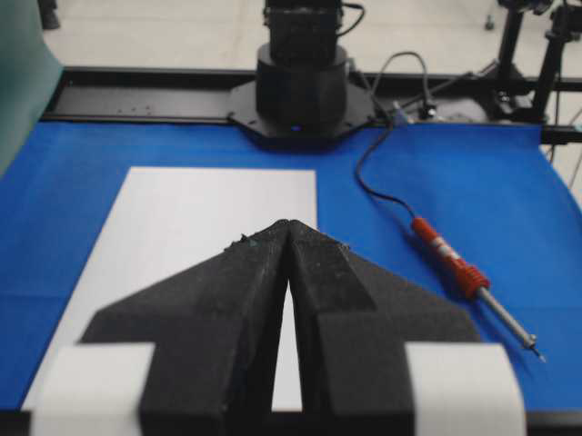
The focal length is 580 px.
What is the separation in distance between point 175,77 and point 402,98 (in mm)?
327

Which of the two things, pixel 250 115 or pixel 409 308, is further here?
pixel 250 115

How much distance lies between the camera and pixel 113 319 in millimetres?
77

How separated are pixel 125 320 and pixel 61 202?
1.833ft

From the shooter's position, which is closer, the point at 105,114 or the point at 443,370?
the point at 443,370

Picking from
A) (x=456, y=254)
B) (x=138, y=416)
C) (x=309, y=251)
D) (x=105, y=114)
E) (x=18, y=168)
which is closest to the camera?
(x=138, y=416)

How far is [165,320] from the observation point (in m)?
0.08

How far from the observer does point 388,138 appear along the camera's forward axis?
72.6cm

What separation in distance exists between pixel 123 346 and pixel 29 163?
64.9 centimetres

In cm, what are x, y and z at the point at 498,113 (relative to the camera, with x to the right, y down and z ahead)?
(28.9, -13.4, 76.6)

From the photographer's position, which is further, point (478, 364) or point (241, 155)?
point (241, 155)

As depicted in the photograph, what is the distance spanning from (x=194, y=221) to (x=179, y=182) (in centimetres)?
7.8

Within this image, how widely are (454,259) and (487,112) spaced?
0.35 meters

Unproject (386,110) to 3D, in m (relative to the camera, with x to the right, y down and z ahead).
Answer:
(0.139, -0.137, 0.763)

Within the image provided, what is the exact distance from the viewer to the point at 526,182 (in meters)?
0.65

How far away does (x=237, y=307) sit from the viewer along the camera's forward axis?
0.08 metres

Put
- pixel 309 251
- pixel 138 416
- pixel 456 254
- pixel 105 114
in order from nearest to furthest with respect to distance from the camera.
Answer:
pixel 138 416, pixel 309 251, pixel 456 254, pixel 105 114

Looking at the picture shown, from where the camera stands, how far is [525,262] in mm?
535

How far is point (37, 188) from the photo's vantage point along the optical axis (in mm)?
615

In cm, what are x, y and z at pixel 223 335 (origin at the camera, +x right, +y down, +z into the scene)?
(-0.7, 1.5, 7.3)

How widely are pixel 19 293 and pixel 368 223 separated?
32.2 centimetres

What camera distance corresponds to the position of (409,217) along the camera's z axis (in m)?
0.58

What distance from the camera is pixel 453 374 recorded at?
0.07 metres
